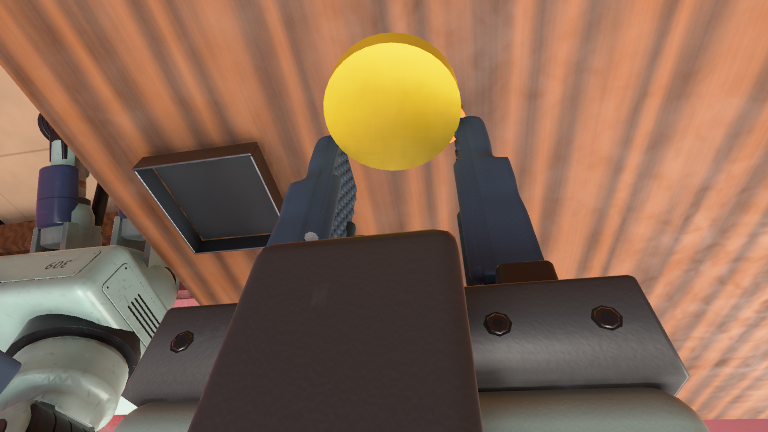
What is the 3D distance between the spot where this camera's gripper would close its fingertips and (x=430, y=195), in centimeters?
26.2

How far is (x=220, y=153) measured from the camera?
36.7 cm

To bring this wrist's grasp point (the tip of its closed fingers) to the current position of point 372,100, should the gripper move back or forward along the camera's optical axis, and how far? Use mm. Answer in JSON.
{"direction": "back", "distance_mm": 25}

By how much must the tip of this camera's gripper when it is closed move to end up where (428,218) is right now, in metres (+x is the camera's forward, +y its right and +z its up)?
(0.281, 0.043, -0.027)

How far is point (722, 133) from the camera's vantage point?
13.79 inches

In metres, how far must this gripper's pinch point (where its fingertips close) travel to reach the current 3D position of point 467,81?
0.21

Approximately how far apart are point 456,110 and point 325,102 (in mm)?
45

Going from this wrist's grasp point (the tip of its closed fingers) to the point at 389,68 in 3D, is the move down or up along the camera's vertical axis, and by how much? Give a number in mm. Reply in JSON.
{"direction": "up", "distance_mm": 23}

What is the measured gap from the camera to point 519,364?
6.1 cm

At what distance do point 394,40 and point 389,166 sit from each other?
4.6 cm

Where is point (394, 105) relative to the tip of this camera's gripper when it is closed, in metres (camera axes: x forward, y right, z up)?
(-0.024, -0.004, 0.014)

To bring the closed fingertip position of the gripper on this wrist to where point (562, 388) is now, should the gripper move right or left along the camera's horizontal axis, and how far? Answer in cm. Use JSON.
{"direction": "right", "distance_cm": 2.0}

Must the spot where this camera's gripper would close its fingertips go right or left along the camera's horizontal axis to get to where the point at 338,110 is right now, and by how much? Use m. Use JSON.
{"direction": "left", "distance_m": 0.023}

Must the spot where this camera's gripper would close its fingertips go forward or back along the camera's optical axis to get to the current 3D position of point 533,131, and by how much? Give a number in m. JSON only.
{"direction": "forward", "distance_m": 0.202}

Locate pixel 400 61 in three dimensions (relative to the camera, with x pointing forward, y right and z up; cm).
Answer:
(12.2, 0.5, 4.9)

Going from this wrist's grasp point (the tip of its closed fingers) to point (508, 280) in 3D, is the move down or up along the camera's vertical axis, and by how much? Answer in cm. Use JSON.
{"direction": "down", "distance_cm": 3.8}

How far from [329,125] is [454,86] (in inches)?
1.80

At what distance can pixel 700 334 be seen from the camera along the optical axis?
56.4 centimetres

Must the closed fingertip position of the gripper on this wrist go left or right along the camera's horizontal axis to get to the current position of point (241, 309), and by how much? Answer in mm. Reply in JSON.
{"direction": "left", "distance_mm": 26}

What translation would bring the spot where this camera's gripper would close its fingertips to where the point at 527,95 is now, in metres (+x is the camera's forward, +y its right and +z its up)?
(0.179, 0.118, 0.081)
